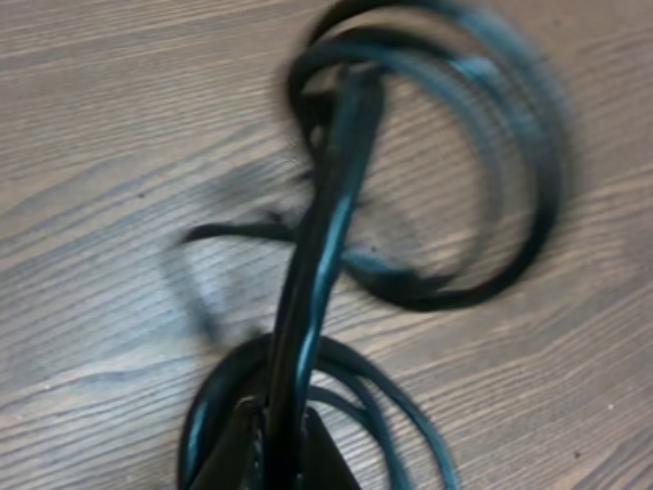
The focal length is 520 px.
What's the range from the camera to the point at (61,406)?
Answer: approximately 263 mm
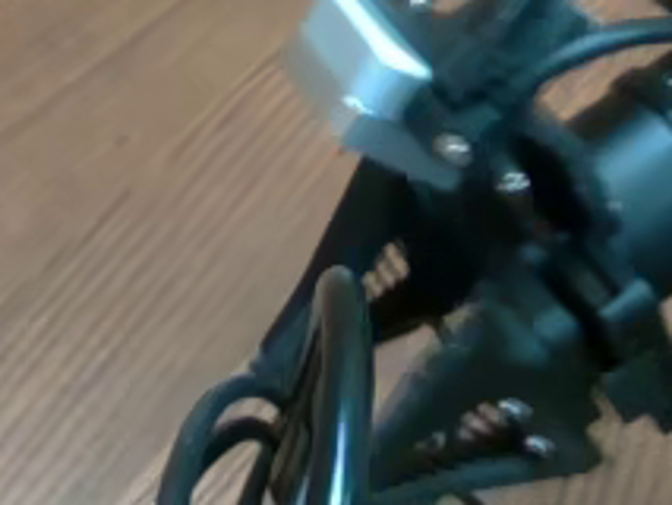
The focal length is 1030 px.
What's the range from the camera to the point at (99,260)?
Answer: approximately 544 mm
